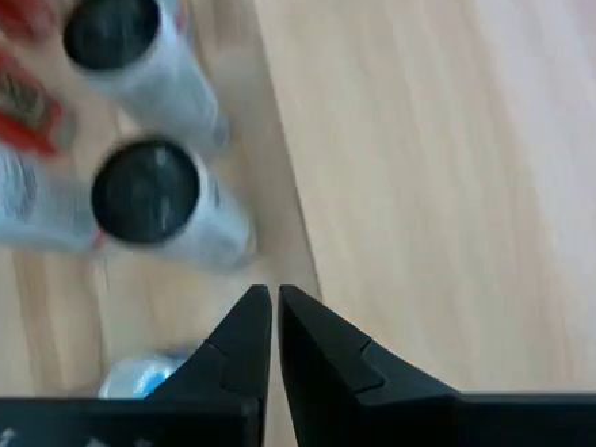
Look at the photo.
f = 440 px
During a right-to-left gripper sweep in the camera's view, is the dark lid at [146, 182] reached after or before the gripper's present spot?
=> After
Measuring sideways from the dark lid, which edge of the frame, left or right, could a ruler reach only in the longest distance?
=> Right
